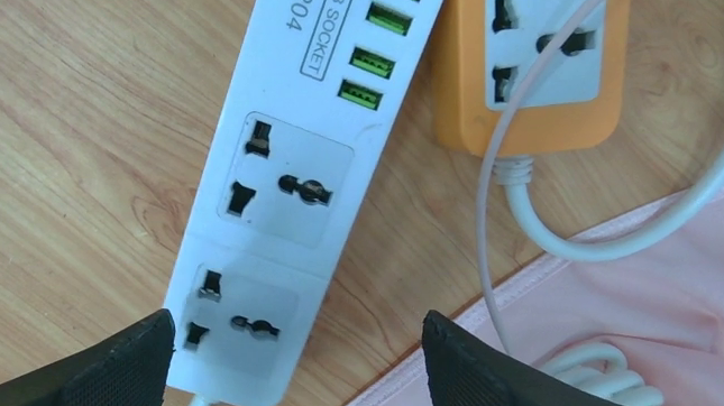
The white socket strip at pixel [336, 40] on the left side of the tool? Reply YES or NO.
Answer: NO
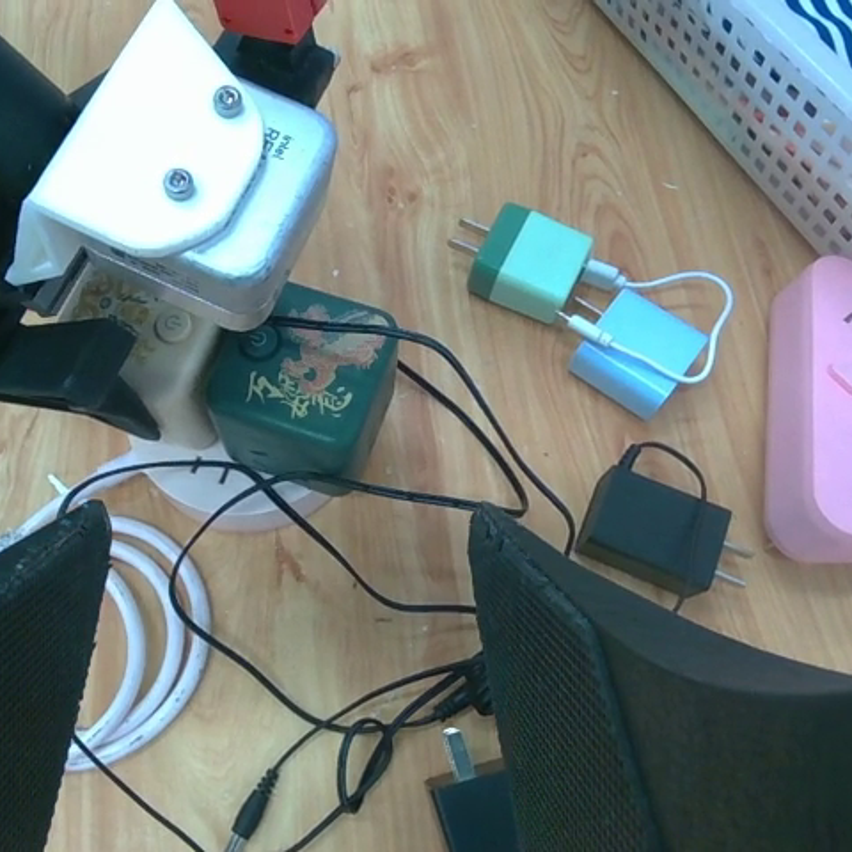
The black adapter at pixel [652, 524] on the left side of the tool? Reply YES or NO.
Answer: NO
